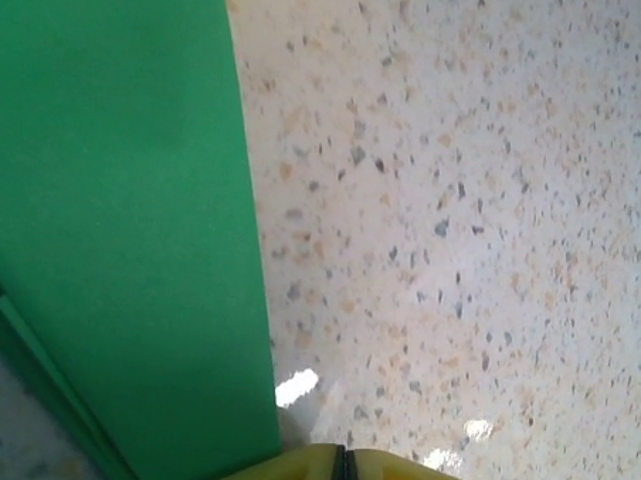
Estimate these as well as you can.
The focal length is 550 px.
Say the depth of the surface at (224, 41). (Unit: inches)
3.2
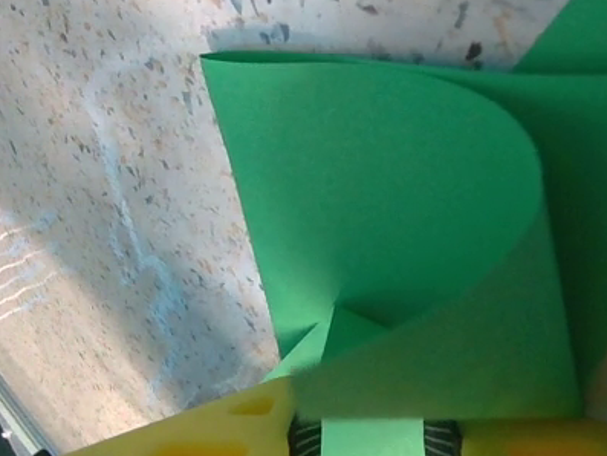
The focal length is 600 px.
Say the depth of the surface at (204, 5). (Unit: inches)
3.7
